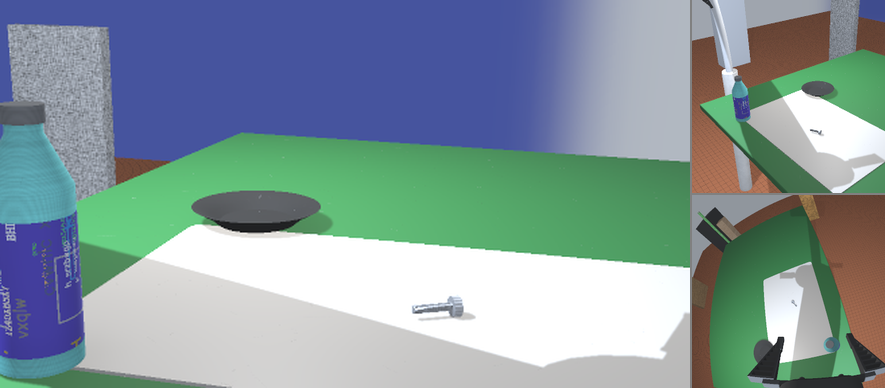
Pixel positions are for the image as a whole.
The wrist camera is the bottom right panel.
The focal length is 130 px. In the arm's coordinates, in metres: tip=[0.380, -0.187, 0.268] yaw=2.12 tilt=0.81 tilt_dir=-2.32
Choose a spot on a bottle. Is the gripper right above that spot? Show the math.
Bottle: pixel (831, 345)
Where the gripper would land if it went straight down: (833, 343)
Gap right in the picture ≈ -0.008 m
Gap up in the picture ≈ -0.004 m
Picture right, in the arm's axes = (cos(yaw), sin(yaw)) = (cos(2.12), sin(2.12)) = (-0.522, 0.853)
Picture up, in the arm's axes = (-sin(yaw), cos(yaw)) = (-0.853, -0.522)
Move = gap right * picture right + gap up * picture up = -0.008 * (-0.522, 0.853) + (-0.004) * (-0.853, -0.522) = (0.008, -0.005) m
Goal = tip + move = (0.380, -0.187) + (0.008, -0.005) = (0.388, -0.192) m
Length of the move = sqrt(0.008^2 + (-0.005)^2) = 0.009 m
Lined up (within 0.02 m)? 0.009 < 0.02, so yes
